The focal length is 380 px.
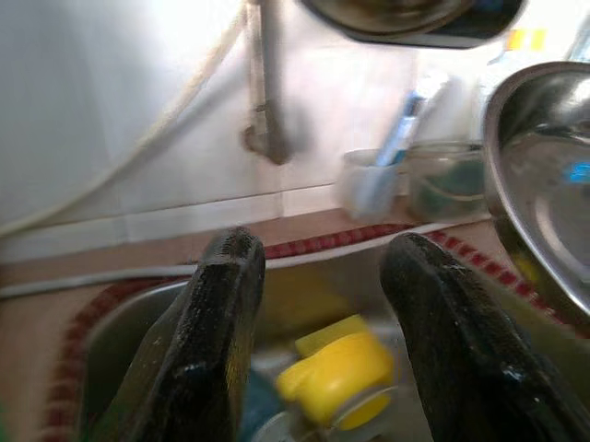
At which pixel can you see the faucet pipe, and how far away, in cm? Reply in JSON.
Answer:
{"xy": [268, 83], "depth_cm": 41.0}

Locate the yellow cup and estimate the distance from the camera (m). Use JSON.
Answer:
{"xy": [336, 377], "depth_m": 0.354}

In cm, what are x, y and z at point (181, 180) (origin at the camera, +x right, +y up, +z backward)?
(-13.2, 4.8, -42.1)

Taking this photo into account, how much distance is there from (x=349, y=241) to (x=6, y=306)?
0.35 metres

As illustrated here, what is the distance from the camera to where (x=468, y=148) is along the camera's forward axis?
1.581 feet

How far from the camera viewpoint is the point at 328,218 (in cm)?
48.9

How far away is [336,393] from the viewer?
0.35m

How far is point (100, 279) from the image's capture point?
359 mm

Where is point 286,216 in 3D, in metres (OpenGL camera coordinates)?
(-0.015, 0.007, -0.496)

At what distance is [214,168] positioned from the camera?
43.1cm

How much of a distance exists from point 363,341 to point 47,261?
34.1cm

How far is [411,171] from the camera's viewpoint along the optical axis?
45.0 cm

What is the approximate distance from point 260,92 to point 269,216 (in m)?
0.17

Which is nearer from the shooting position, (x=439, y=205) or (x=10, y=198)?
(x=10, y=198)

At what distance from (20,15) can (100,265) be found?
23.5 cm

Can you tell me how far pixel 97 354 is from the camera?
0.30 meters

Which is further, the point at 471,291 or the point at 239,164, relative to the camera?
the point at 239,164

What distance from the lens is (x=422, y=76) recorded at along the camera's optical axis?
48.5 centimetres

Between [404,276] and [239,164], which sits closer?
[404,276]
